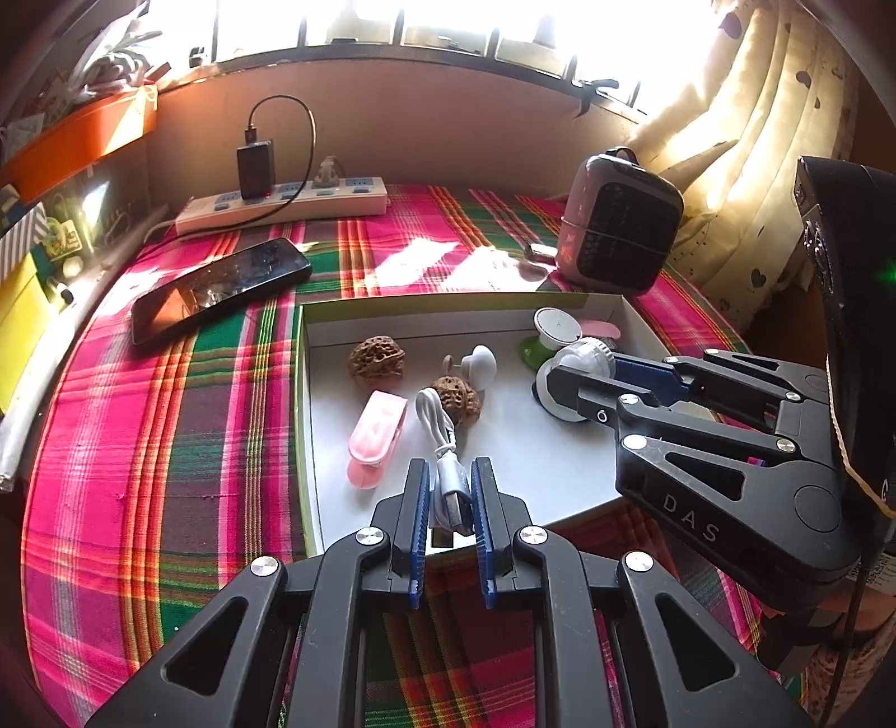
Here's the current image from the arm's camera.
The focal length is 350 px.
the pink clip located at (371,443) estimated length	0.047 meters.
the black phone located at (163,314) camera range	0.194 meters.
camera depth of the white shallow box	0.181 meters.
